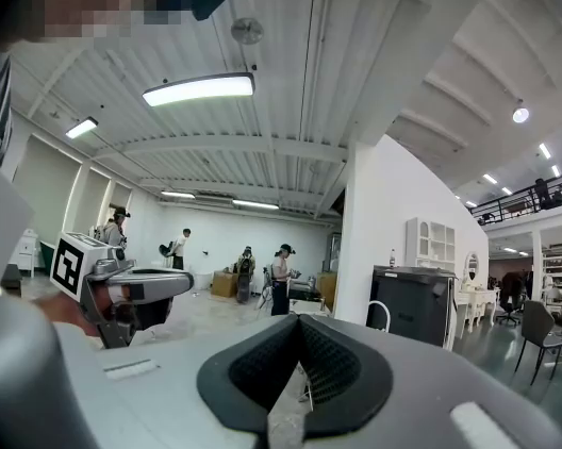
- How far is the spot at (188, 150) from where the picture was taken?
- That's 2666 millimetres.
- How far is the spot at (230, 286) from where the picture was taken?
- That's 4188 millimetres.
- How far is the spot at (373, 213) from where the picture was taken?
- That's 1378 millimetres.
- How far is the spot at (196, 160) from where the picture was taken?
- That's 2987 millimetres.
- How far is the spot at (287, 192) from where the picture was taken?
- That's 3741 millimetres.
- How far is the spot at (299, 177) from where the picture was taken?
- That's 3092 millimetres.
